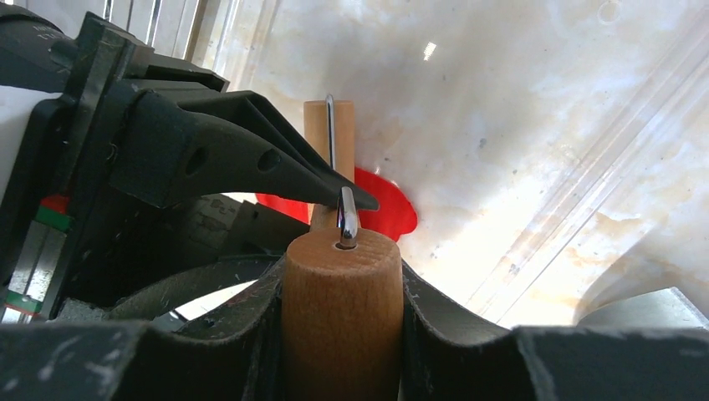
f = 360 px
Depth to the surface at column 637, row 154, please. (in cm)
19.0 centimeters
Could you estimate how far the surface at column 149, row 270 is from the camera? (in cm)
11.0 centimeters
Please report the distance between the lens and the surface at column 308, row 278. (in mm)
84 millimeters
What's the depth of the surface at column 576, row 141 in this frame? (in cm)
19.8 centimeters
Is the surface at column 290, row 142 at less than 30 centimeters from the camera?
yes
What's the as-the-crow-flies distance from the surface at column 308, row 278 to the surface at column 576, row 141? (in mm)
183 millimeters
